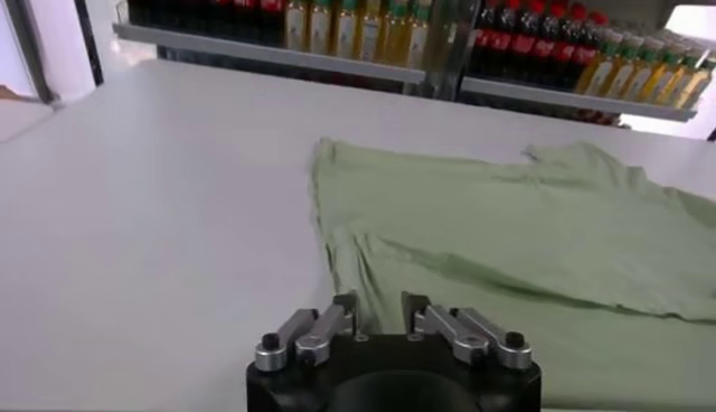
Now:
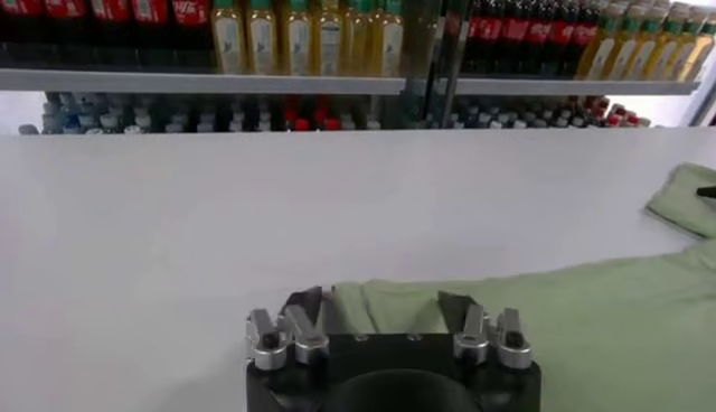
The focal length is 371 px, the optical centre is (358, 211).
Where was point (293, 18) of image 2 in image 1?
[344, 14]
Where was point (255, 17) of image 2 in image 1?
[316, 10]
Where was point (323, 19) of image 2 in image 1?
[366, 17]
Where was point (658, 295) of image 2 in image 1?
[490, 179]
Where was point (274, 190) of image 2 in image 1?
[302, 106]
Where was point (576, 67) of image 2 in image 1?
[576, 83]
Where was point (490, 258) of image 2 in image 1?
[407, 150]
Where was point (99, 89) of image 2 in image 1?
[200, 49]
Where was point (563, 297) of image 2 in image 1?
[435, 169]
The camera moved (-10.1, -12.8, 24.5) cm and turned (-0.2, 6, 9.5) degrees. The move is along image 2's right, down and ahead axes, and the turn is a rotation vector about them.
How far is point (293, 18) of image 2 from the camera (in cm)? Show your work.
Match in image 1: (344, 14)
Lens distortion: small
With the camera's turn undone = (344, 14) rotated by (0.2, -6, -9.5) degrees = (272, 18)
Shift in x = 272 - 293 = -21 px
Pixels from centre = 272 - 358 = -86 px
Depth = (focal length · move right - pixels from centre · move ahead) / shift = (371 · (-10.1) - (-86) · 24.5) / (-21) = (-3747.1 - (-2107)) / (-21) = -1640.1 / (-21) = 78.1 cm
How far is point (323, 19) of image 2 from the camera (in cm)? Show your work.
Match in image 1: (366, 17)
Lens distortion: small
With the camera's turn undone = (366, 17) rotated by (0.2, -6, -9.5) degrees = (295, 18)
Shift in x = 295 - 323 = -28 px
Pixels from centre = 295 - 358 = -63 px
Depth = (focal length · move right - pixels from centre · move ahead) / shift = (371 · (-10.1) - (-63) · 24.5) / (-28) = (-3747.1 - (-1543.5)) / (-28) = -2203.6 / (-28) = 78.7 cm
